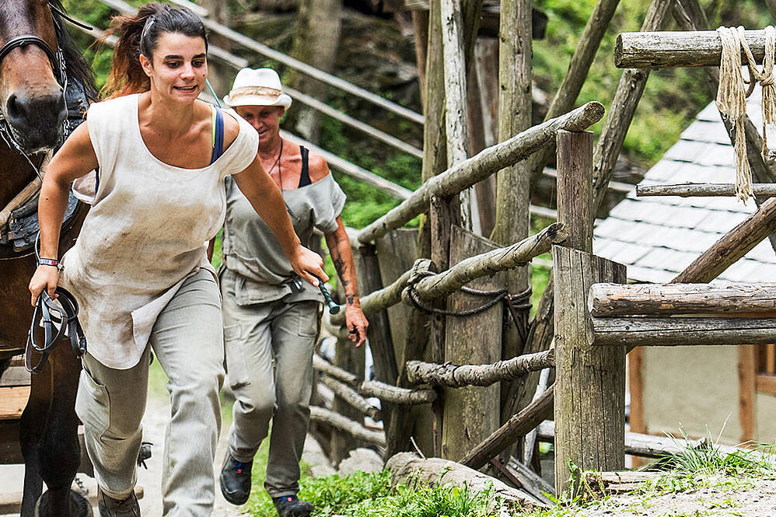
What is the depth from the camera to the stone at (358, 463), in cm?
1482.0
